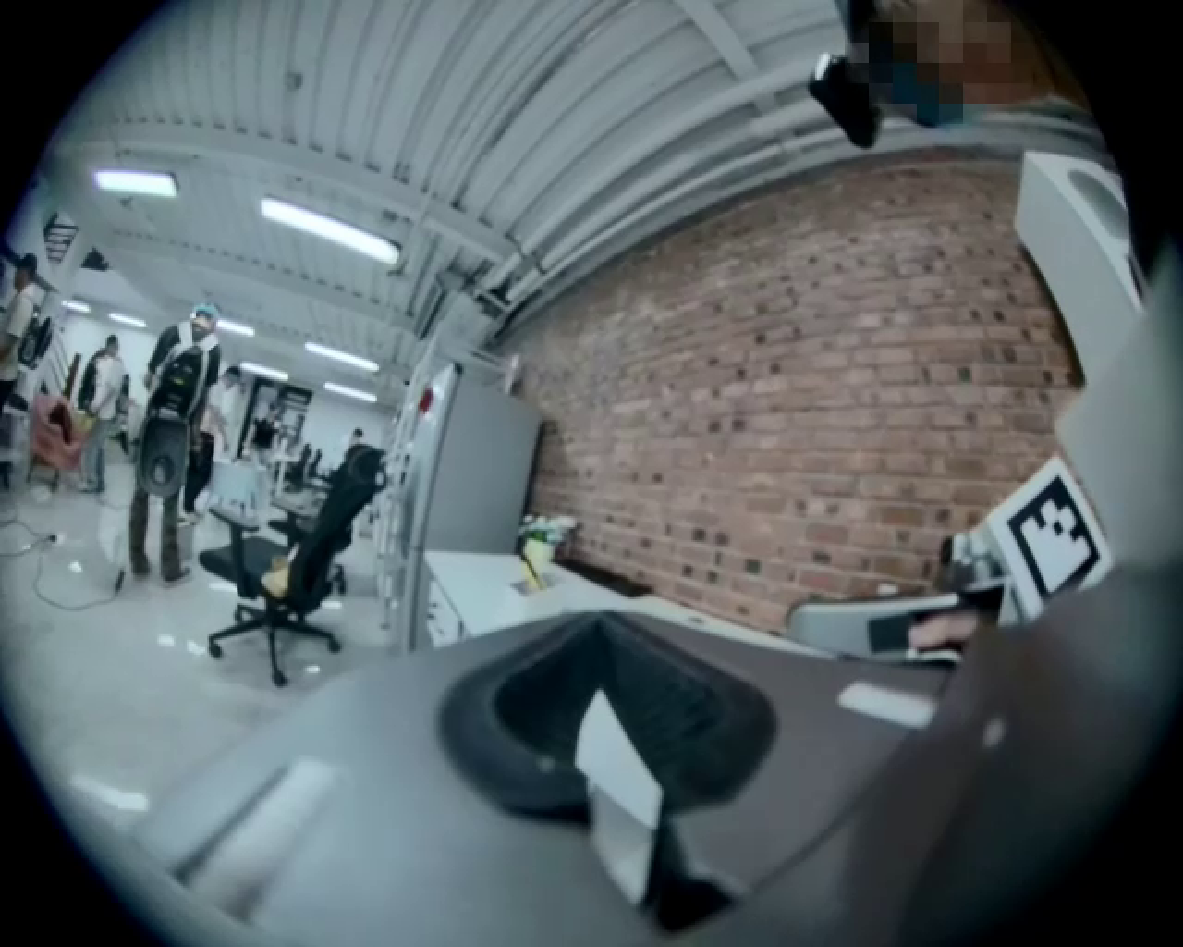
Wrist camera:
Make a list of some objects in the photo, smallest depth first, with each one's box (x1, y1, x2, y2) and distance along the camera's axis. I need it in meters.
1. white cabinet: [425, 579, 466, 647], 0.679 m
2. potted plant: [519, 514, 577, 573], 1.079 m
3. gray refrigerator: [392, 364, 542, 653], 1.206 m

